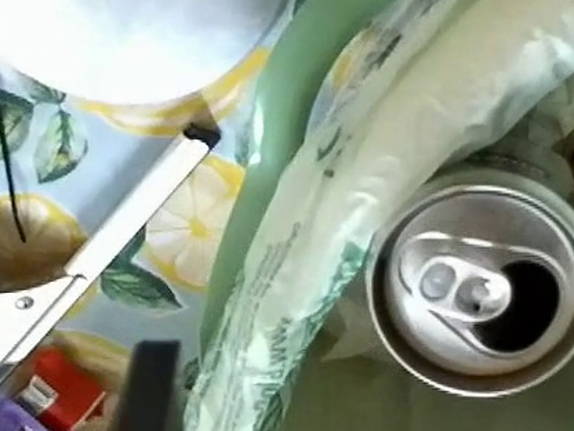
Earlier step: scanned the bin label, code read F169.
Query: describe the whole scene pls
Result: A lemon-and-leaf patterned cloth covers the left side, with a round white item at the top, a white bar with a dark tip, and small red and purple items in the lower left corner. A green curved object and a strip of crinkled translucent plastic with green print run diagonally through the middle. On the right is an opened can seen from above, with its pull tab still on.
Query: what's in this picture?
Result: An opened drink can beside crinkled, printed plastic packaging and a green curved object, with a white bar-like item lying on a lemon-patterned cloth.
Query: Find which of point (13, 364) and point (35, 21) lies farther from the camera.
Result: Point (13, 364) is further away.
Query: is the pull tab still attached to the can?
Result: Yes, still attached
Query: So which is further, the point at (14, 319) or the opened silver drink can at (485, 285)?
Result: It would be the point at (14, 319).
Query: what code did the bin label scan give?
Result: F169
